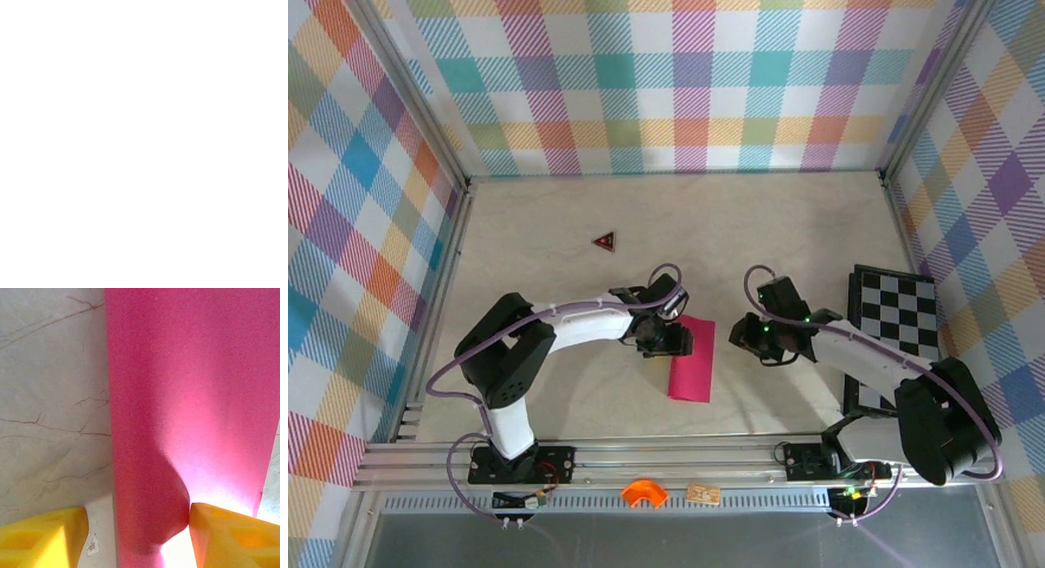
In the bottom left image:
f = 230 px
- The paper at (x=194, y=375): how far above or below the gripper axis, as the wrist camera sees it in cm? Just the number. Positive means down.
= -5.4
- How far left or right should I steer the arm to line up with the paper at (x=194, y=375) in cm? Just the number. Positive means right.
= +2.1
